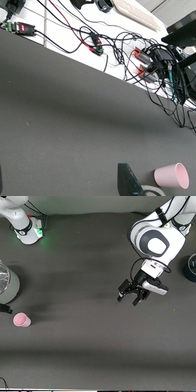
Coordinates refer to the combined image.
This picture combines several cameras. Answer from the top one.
Along its longest axis, the cup at (x=172, y=175) measures 0.106 m.
The width across the cup at (x=172, y=175) works out to 0.070 m.
The image puts the cup at (x=172, y=175) at a depth of 0.616 m.
